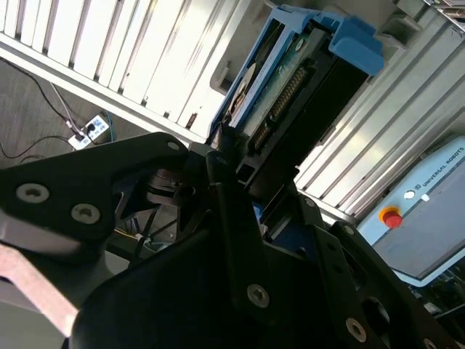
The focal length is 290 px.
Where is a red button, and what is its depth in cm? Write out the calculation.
Location: (391, 218)
Edge pixels: (385, 213), (399, 226)
Apparent size = sqrt((399 - 385)**2 + (226 - 213)**2) = 19 px
Real size ~ 3.3 cm
Distance from the camera = focal length * real size / apparent size = 290 * 3.3 / 19 = 50.4 cm
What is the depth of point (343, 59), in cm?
10.3
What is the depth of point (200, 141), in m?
0.49
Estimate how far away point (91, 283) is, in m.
0.06
